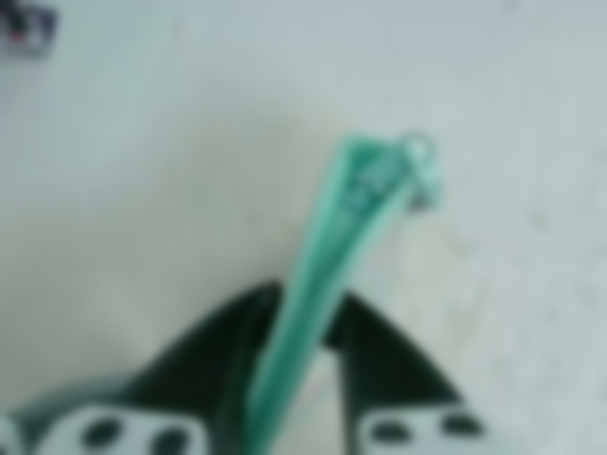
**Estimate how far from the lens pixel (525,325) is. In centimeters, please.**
About 29.7 cm

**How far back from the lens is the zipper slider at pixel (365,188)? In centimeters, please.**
About 14.1 cm

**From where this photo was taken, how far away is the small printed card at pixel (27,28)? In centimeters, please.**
About 40.4 cm

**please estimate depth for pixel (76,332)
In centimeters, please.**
About 34.8 cm

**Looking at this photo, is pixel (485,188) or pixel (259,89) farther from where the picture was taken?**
Pixel (259,89)

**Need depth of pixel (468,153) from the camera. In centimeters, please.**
About 32.5 cm

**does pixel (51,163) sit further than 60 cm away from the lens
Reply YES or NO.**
NO

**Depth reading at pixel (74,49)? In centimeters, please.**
About 40.2 cm

